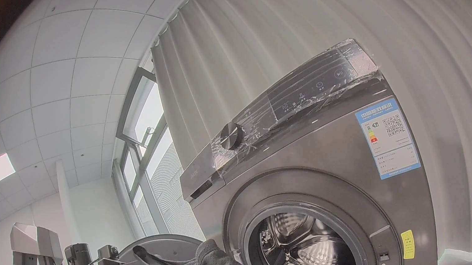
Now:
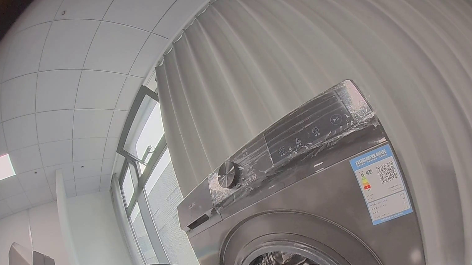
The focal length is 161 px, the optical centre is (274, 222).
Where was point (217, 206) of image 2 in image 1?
[220, 170]
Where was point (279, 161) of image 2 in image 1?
[283, 116]
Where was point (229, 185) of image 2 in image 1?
[232, 146]
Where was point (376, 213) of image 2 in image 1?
[384, 167]
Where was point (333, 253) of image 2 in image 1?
[340, 212]
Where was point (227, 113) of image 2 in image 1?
[228, 86]
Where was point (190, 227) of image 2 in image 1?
[192, 196]
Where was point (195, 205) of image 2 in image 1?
[197, 173]
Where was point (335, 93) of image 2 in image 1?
[338, 50]
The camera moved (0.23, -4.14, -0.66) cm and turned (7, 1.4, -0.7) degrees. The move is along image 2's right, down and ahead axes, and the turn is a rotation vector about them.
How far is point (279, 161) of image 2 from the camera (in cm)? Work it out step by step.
In image 1: (283, 116)
Lens distortion: too large to triangulate
Depth ~ 27.3 cm
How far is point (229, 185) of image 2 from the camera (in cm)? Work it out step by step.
In image 1: (232, 146)
Lens distortion: too large to triangulate
Depth ~ 33.1 cm
